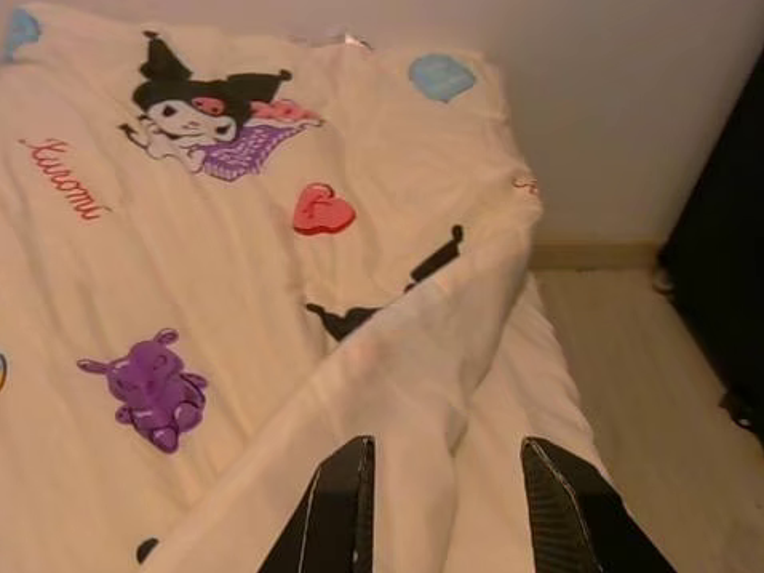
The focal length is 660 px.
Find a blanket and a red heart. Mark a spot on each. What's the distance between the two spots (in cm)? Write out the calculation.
Blanket: at (192, 256), depth ≈ 62.4 cm
Red heart: at (320, 212), depth ≈ 68.2 cm
Difference in the image plane ≈ 12.9 cm
Depth difference = 68.2 − 62.4 = 5.8 cm
Total distance = √(difference in the image plane² + depth difference²) = √(12.9² + 5.8²) = 14.1 cm
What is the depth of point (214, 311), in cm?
57.8
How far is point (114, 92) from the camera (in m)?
0.782
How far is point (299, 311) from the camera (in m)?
0.587
